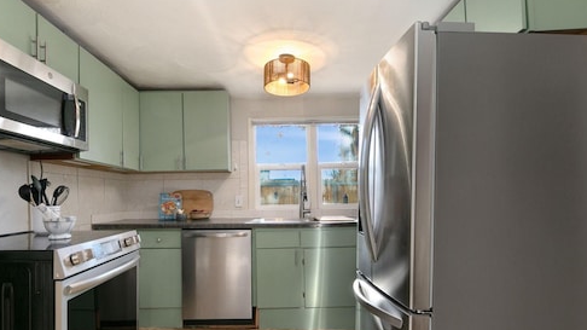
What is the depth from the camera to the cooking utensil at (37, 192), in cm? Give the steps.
Edges: (34, 175), (38, 204)
True size across the view ≈ 15.6 cm
Size in the image = √((38 − 34)² + (204 − 175)²) = 29 px
Focal length ≈ 330 px
Distance = focal length × true size ÷ size in the image = 330 × 15.6 ÷ 29 = 177.5 cm
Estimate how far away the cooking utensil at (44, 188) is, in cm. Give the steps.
Edges: (44, 178), (48, 205)
True size across the view ≈ 14.7 cm
Size in the image = √((48 − 44)² + (205 − 178)²) = 27 px
Distance = focal length × true size ÷ size in the image = 330 × 14.7 ÷ 27 = 179.7 cm
